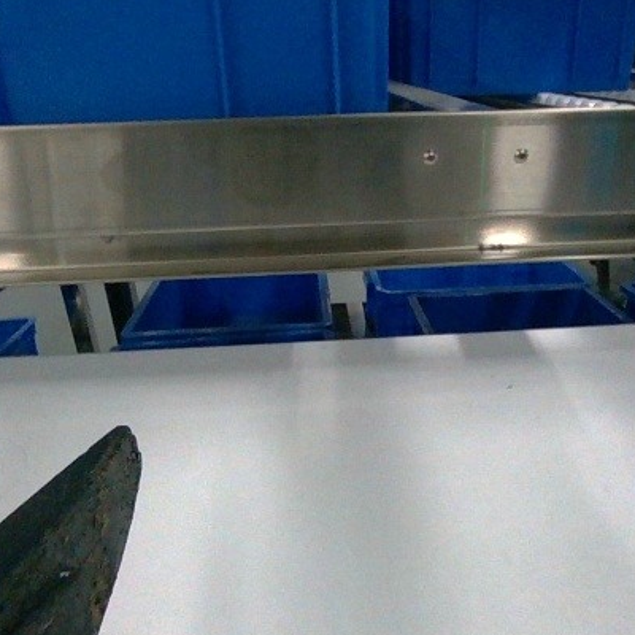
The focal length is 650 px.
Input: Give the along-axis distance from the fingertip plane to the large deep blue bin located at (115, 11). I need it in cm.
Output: 32.6 centimetres.
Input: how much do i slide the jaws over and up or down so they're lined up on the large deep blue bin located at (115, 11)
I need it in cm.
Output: Left by 14.3 centimetres / up by 3.0 centimetres.
